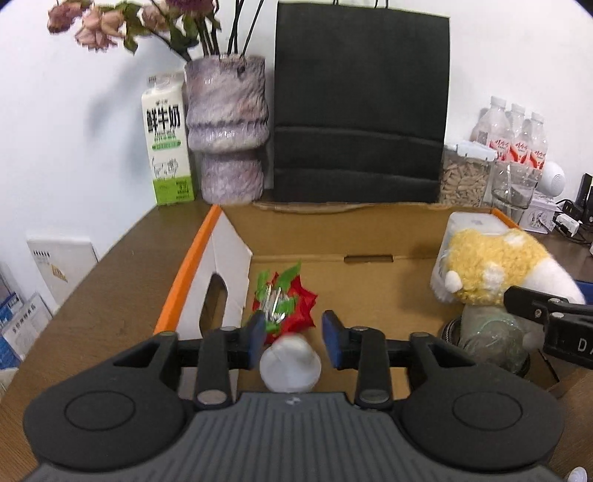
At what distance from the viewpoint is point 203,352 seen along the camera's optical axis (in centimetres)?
8.1

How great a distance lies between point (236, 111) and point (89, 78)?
17.55 inches

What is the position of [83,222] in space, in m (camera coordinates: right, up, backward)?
(-0.608, 0.073, -0.628)

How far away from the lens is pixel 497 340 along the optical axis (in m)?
0.15

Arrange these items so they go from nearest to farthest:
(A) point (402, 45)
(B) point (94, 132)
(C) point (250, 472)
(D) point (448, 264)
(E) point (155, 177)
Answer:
(C) point (250, 472) → (D) point (448, 264) → (A) point (402, 45) → (E) point (155, 177) → (B) point (94, 132)

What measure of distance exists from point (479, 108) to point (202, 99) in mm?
508

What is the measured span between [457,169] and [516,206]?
0.455 feet

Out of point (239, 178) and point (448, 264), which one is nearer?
point (448, 264)

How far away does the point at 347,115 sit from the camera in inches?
14.17

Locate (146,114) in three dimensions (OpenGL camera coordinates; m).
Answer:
(-0.245, 0.222, -0.373)

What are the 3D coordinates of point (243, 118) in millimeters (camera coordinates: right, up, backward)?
(-74, 187, -367)

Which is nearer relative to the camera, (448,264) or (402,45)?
(448,264)

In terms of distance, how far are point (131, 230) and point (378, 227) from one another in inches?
14.18

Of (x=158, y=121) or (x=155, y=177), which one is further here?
(x=155, y=177)

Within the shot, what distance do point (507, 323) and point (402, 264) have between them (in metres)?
0.16

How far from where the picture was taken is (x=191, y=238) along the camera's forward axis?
362 millimetres

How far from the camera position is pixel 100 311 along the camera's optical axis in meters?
0.24

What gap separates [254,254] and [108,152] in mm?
504

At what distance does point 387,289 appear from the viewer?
0.27 meters

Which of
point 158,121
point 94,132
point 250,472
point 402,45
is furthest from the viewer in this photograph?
point 94,132

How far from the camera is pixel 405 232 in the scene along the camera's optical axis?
11.65 inches

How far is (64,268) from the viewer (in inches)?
28.58

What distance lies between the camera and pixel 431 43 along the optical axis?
27.5 centimetres
